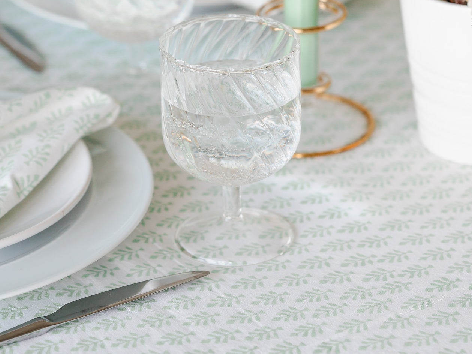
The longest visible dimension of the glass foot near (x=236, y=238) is 6.5 cm.
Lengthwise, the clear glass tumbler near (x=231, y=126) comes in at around 13.0 cm.
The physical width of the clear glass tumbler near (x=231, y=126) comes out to 7.2 cm.
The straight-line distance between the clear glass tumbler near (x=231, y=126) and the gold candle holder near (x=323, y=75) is 21.4 cm.
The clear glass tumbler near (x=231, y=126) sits 65.5 cm from the camera.
